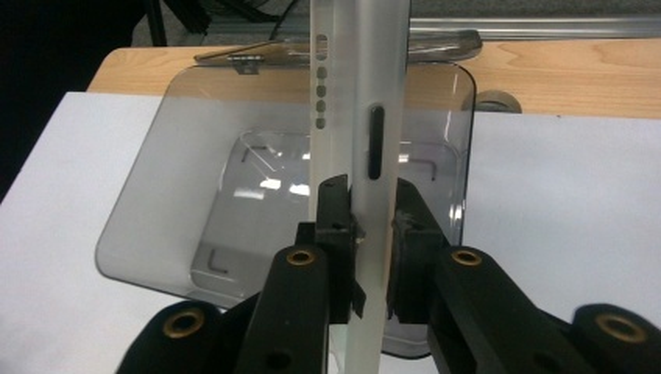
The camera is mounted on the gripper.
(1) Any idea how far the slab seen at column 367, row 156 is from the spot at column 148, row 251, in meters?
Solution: 0.249 m.
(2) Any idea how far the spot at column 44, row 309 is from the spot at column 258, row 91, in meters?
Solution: 0.314 m.
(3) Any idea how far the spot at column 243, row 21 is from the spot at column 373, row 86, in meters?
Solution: 1.583 m.
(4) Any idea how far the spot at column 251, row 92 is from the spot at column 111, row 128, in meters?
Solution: 0.242 m.
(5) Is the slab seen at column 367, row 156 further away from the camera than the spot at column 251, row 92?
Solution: No.
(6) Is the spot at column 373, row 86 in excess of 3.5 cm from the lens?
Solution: Yes.
